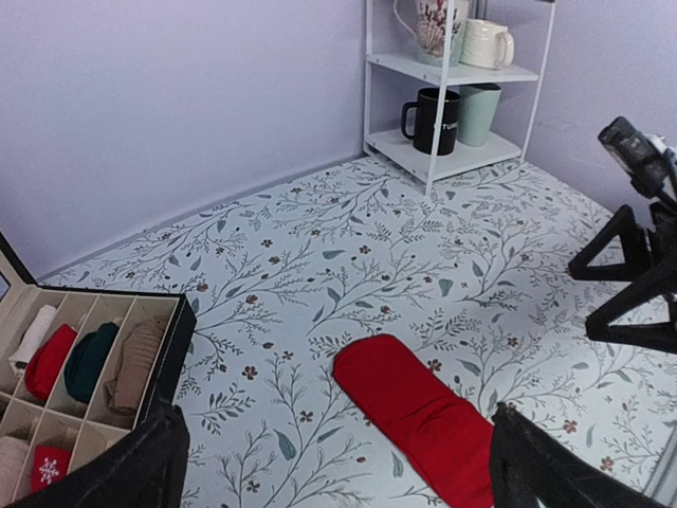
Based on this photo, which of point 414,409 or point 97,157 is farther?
point 97,157

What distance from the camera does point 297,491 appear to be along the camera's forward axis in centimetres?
26.9

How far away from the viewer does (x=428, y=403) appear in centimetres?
32.5

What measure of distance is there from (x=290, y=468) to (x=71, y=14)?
597 mm

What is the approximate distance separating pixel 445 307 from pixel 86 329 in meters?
0.438

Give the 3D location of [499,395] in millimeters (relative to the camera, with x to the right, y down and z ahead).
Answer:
(174, 154, 333)

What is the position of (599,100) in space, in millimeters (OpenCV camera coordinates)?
(544, -307, 563)

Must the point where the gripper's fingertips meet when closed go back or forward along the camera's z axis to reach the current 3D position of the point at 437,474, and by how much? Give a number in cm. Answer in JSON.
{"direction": "forward", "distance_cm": 17.9}

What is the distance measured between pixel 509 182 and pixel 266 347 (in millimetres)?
556

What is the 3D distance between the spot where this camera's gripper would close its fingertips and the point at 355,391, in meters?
0.265

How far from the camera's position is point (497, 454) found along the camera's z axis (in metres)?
0.085

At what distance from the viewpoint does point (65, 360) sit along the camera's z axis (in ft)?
1.012

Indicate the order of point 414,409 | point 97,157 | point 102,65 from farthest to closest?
point 97,157 → point 102,65 → point 414,409

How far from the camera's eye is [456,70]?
540 millimetres

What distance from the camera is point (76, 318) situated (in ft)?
1.212

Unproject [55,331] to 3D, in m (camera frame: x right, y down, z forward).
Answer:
(-0.327, 0.096, 0.327)

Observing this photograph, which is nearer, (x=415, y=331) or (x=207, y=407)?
(x=207, y=407)

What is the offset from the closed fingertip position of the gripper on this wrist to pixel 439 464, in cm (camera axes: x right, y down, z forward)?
(9.4, 14.4, 18.6)

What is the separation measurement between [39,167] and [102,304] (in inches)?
9.67

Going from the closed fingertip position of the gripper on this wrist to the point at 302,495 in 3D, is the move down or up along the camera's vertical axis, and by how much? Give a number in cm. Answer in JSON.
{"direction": "down", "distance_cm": 16.5}

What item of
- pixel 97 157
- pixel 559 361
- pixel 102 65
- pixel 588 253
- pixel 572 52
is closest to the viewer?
pixel 588 253

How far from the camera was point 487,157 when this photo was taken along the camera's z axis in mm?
672

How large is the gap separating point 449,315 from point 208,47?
0.510 meters

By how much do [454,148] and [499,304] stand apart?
37.5cm

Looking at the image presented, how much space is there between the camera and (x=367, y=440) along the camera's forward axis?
0.306 meters

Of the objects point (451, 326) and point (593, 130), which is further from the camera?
point (593, 130)

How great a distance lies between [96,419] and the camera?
27.4 centimetres
